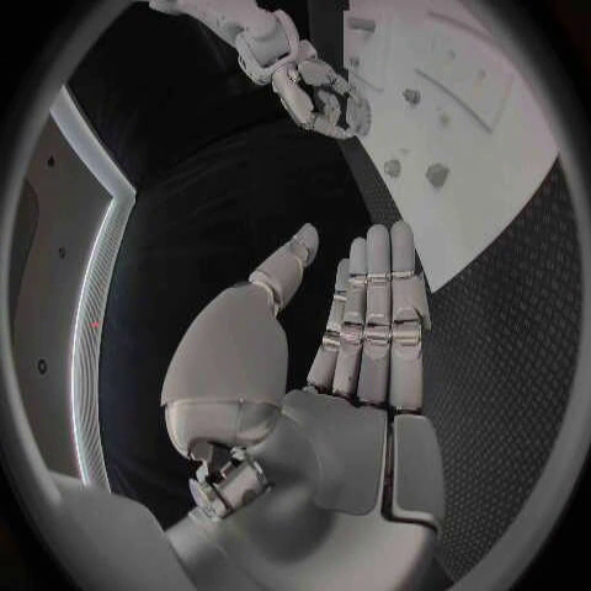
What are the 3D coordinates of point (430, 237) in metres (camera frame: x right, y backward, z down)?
(0.174, -0.176, -0.061)

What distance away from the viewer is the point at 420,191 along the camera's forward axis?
0.173 metres

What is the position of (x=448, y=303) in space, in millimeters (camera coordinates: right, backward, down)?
(187, -159, 8)

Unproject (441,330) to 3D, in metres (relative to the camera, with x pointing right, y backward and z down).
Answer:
(0.194, -0.177, 0.039)

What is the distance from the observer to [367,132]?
0.263m

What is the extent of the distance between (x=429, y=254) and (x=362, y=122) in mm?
256

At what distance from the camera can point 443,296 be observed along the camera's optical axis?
0.550 feet

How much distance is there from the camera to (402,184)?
0.210 m

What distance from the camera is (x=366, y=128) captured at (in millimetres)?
262

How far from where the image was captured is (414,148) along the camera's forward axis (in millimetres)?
152

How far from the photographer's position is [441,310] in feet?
0.573

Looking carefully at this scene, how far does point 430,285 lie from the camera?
192 mm

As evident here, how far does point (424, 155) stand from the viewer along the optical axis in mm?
143
